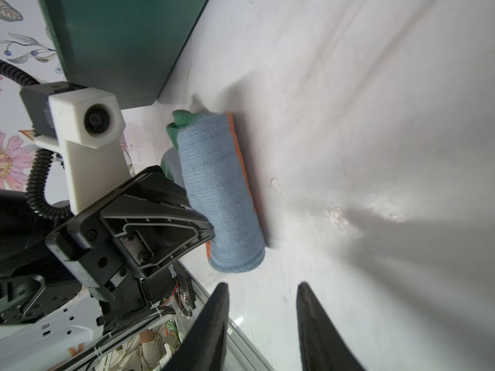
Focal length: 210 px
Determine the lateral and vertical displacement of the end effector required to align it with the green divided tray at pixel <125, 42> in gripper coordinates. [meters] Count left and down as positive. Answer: (0.094, -0.101)
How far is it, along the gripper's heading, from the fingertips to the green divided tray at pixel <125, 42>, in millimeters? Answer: 112
